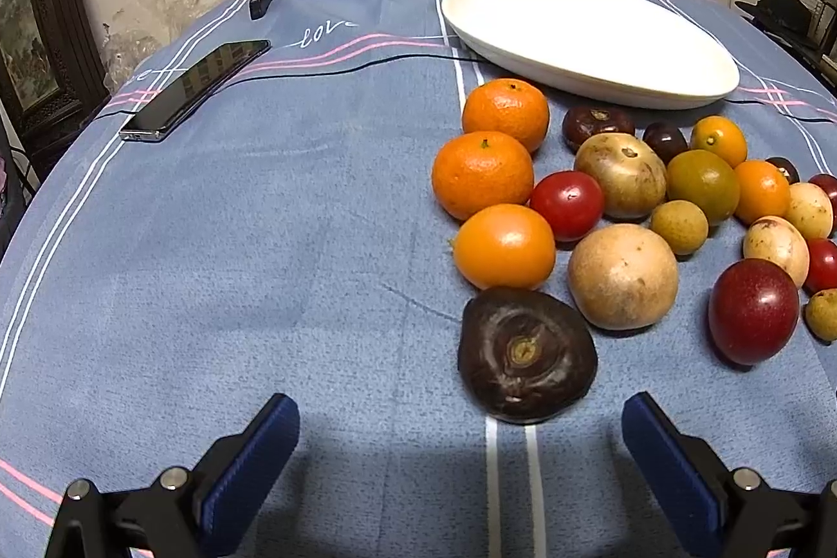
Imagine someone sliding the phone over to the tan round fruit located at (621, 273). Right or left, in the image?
Right.

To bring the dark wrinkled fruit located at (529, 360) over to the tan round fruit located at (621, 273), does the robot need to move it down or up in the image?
Up.

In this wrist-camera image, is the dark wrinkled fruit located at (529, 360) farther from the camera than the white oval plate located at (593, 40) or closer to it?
Closer.

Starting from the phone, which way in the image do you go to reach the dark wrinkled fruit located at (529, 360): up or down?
Down.

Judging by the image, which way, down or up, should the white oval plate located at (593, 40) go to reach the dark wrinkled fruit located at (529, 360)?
Down.

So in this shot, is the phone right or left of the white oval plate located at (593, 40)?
Left.

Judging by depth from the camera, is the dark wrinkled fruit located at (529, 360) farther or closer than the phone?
Closer.

